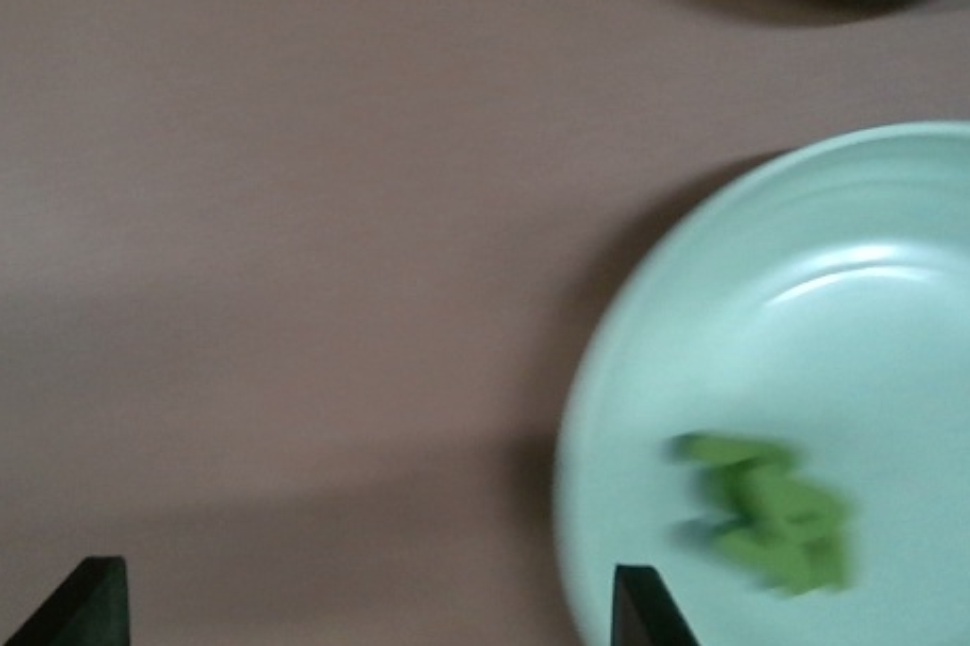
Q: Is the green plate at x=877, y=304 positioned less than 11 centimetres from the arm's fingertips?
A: nope
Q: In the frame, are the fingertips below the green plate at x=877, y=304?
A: yep
